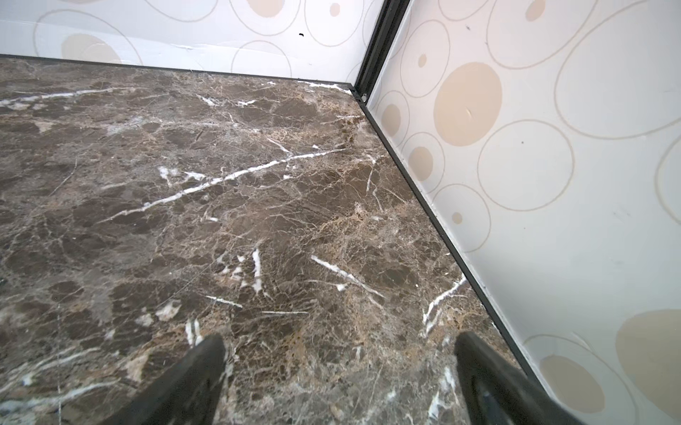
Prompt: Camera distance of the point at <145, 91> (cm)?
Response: 29.5

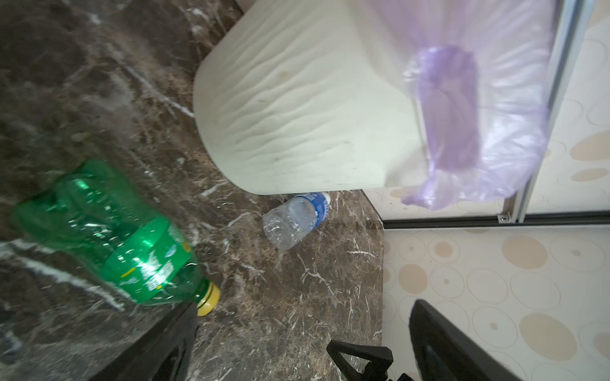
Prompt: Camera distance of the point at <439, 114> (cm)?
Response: 13.1

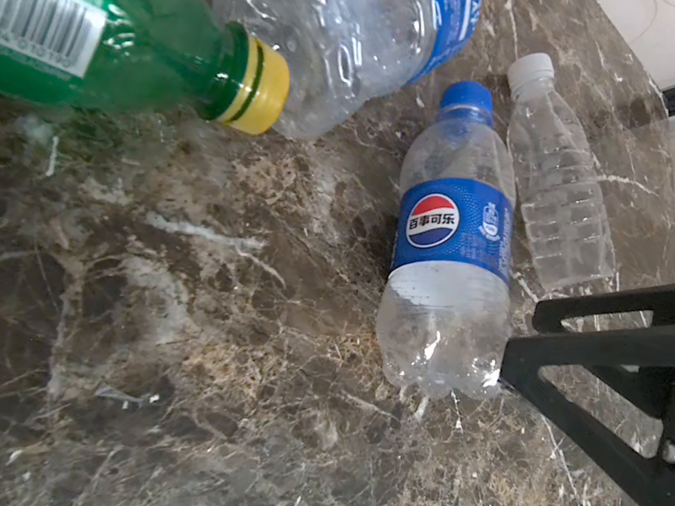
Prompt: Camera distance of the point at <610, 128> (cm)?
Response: 51.2

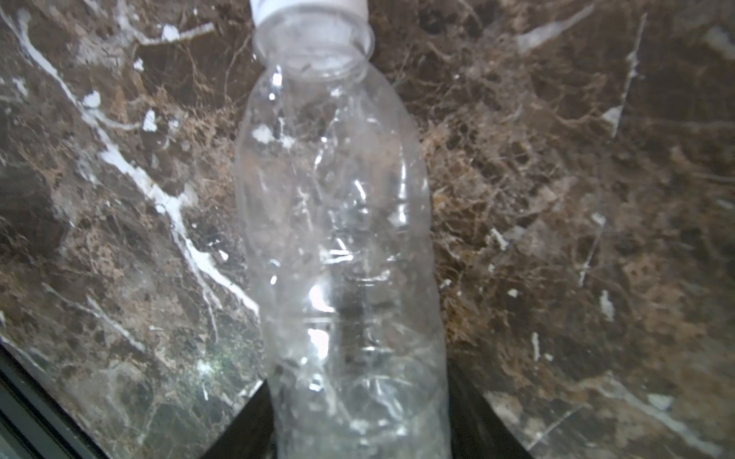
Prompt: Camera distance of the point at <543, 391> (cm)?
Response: 9.8

